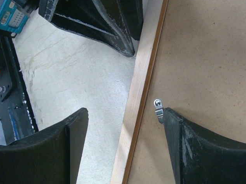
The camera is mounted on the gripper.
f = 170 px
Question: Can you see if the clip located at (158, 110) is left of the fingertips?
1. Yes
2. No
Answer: 2

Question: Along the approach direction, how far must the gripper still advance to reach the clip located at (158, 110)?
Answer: 5 mm

